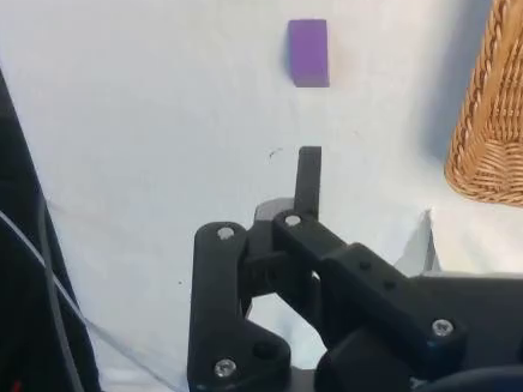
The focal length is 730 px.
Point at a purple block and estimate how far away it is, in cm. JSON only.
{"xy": [307, 32], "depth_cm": 55.9}
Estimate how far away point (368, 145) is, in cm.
64.4
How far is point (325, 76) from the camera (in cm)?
56.2
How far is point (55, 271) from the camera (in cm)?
84.5
